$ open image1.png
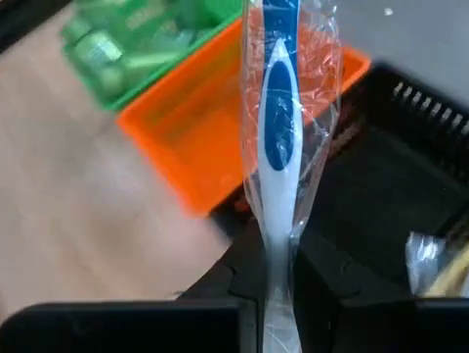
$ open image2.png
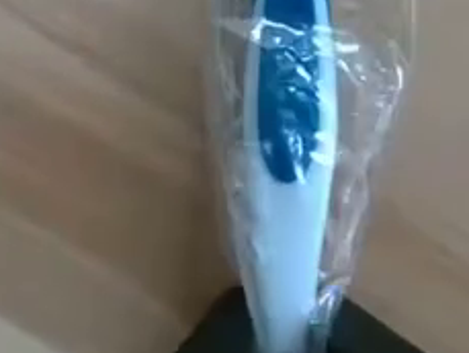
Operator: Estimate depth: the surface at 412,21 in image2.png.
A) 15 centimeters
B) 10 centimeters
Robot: B) 10 centimeters
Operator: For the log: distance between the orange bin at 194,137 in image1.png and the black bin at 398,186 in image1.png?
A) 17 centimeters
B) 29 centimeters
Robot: A) 17 centimeters
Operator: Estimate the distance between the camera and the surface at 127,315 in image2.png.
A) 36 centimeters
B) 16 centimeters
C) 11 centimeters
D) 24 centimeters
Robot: C) 11 centimeters
